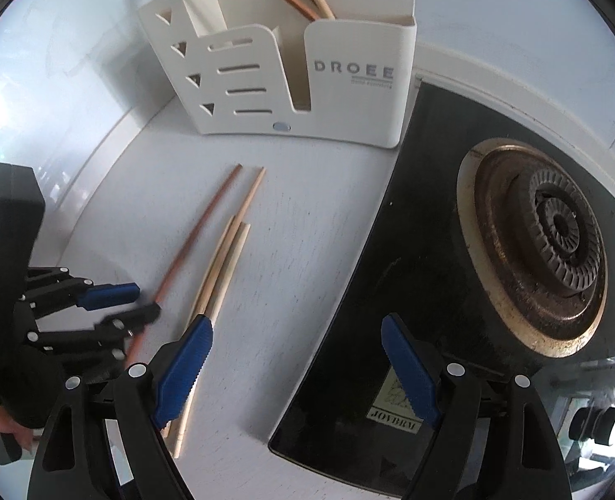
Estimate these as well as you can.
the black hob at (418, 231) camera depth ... 0.167m
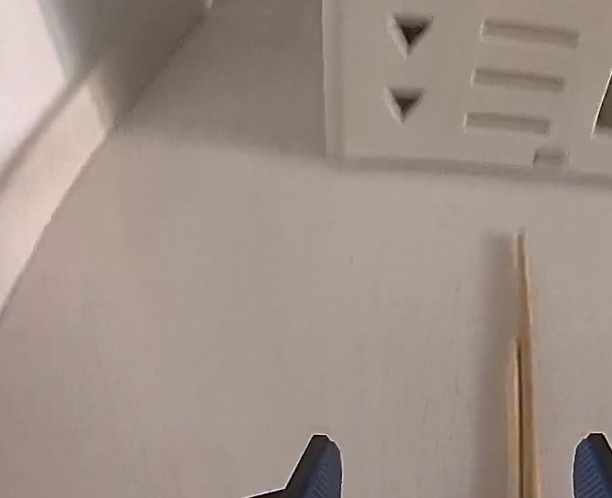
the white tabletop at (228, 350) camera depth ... 0.218m
